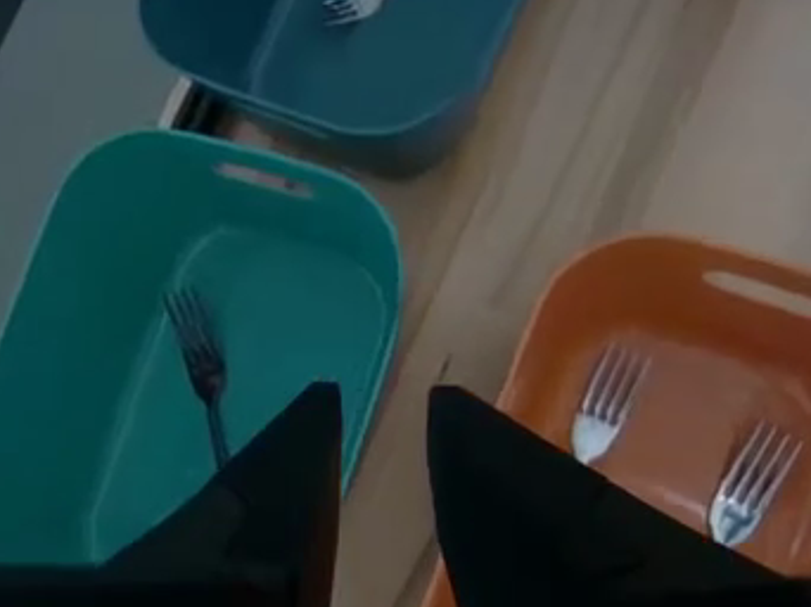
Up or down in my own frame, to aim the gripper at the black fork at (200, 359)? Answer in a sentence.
In the tool frame, the vertical direction toward the black fork at (200, 359) is down.
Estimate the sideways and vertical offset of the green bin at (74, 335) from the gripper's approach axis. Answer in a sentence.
To center the green bin at (74, 335) on the tool axis, the gripper moves 6.0 inches to the left and 4.4 inches down.
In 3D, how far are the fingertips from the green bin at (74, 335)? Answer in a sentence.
Measured at the fingertips, my distance to the green bin at (74, 335) is 13.9 inches.
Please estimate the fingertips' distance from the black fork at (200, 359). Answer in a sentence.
The gap from the gripper tips to the black fork at (200, 359) is around 15.0 inches.
